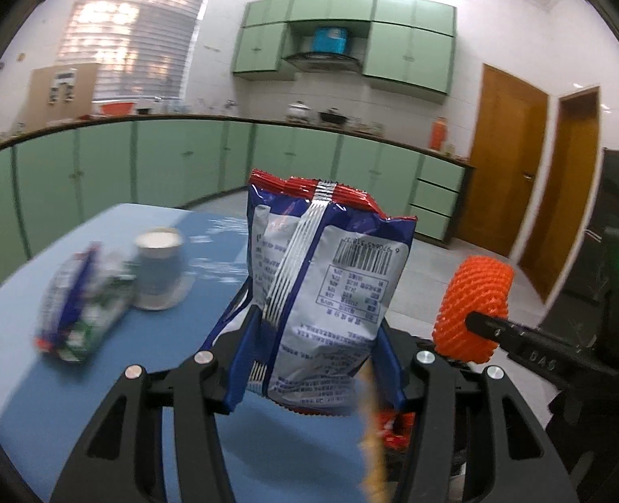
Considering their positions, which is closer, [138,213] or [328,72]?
[138,213]

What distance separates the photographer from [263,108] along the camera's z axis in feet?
9.023

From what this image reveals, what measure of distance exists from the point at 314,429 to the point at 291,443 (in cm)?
2.3

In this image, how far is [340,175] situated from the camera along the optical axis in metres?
2.173

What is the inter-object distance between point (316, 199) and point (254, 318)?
6.1 cm

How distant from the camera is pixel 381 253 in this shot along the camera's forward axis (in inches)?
3.84

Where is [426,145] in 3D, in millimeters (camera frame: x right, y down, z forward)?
(1217, -1102, 2205)

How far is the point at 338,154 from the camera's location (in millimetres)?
2106

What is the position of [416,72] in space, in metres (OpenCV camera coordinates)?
(0.938, -1.581, 1.613)

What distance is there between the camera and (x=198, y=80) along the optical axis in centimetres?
193.4

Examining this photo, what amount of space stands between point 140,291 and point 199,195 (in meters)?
2.014

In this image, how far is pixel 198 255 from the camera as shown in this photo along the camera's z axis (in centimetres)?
34.6

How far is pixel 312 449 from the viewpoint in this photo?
5.46 inches

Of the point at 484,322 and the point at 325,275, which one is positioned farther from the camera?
the point at 484,322

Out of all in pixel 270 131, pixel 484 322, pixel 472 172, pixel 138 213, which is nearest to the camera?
pixel 484 322

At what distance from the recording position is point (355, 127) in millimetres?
2072

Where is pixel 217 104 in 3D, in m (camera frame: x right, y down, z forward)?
(-1.052, -1.661, 2.308)

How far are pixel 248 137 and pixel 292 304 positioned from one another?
2.606 metres

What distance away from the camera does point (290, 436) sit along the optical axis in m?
0.146

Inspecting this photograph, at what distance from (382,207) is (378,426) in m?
2.114

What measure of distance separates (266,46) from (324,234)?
2982mm

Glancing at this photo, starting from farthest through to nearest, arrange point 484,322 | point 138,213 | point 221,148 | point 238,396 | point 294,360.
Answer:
point 221,148 → point 138,213 → point 484,322 → point 294,360 → point 238,396
